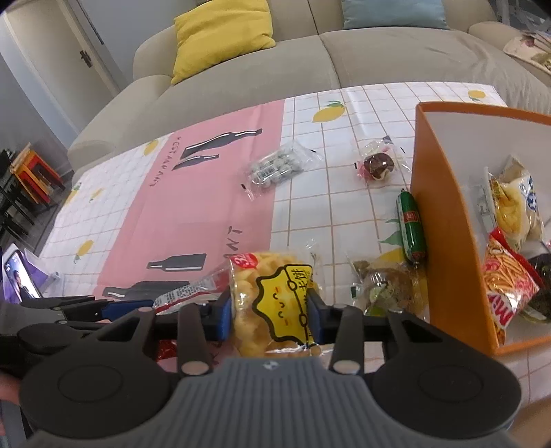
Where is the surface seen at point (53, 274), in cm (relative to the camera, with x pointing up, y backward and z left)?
(-8.7, -38.2, 44.8)

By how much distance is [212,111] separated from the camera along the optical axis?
23.13 inches

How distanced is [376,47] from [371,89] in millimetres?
296

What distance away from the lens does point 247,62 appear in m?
0.715

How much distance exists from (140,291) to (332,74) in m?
0.627

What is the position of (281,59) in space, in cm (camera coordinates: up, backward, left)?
(52.2, -65.6, -3.0)

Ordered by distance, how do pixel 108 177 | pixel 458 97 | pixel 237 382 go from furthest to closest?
pixel 108 177 > pixel 458 97 > pixel 237 382

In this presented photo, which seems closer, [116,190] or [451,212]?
[451,212]

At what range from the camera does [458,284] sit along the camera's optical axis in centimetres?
12.7

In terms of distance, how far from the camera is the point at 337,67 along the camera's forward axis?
0.568 metres

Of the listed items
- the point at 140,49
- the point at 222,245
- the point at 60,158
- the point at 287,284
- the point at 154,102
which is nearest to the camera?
the point at 287,284

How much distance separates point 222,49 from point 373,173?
844mm

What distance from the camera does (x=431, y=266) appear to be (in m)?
0.196

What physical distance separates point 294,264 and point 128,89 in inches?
51.28

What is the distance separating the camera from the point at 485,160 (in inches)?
8.15

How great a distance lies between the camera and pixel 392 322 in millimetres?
76

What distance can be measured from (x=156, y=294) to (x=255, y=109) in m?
0.417

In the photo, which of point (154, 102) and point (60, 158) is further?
point (60, 158)

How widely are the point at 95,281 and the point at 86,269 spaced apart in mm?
54

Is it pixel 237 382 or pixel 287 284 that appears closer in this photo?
pixel 237 382

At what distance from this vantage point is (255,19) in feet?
2.462

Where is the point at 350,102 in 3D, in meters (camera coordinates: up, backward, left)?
(0.244, -0.425, -0.147)

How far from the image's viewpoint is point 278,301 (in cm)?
12.6
